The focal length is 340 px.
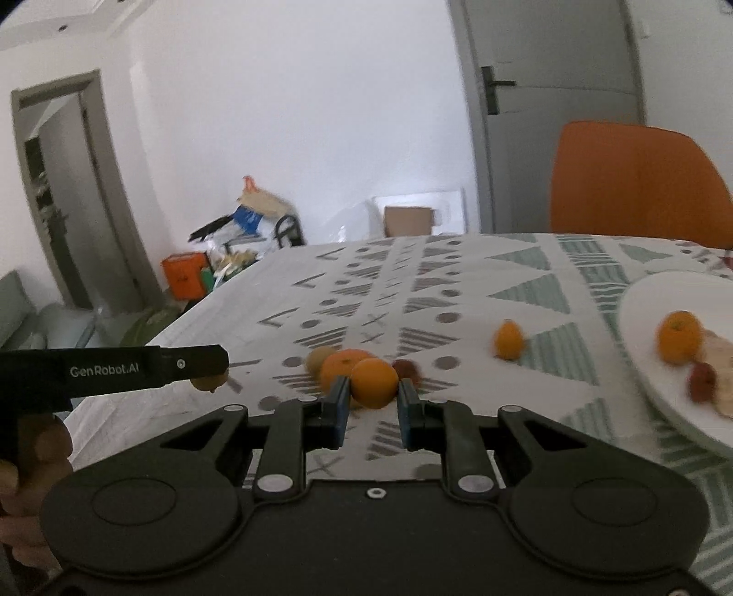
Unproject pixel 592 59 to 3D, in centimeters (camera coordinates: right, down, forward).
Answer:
(97.1, -109.8, 101.5)

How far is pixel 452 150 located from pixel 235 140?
1.266m

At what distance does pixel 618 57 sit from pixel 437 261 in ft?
5.215

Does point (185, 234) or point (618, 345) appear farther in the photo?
point (185, 234)

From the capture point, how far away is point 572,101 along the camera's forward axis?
1160 millimetres

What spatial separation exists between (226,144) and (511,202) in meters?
1.666

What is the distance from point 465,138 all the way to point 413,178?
1.080 ft

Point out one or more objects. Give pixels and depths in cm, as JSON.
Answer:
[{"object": "white plate", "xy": [642, 321], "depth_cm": 19.7}]

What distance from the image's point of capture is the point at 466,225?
1634 millimetres

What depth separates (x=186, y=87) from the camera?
1.636 m

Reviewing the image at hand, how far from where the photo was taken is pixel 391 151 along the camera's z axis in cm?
157.2

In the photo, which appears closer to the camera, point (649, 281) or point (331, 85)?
point (649, 281)

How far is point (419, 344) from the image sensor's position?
0.272 meters

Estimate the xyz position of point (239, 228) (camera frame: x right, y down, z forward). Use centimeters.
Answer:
(-78.6, -42.8, 182.2)

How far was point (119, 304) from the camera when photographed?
7.187 ft

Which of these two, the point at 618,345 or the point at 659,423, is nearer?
the point at 659,423

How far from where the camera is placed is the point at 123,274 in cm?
218.7

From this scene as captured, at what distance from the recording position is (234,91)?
159.5cm
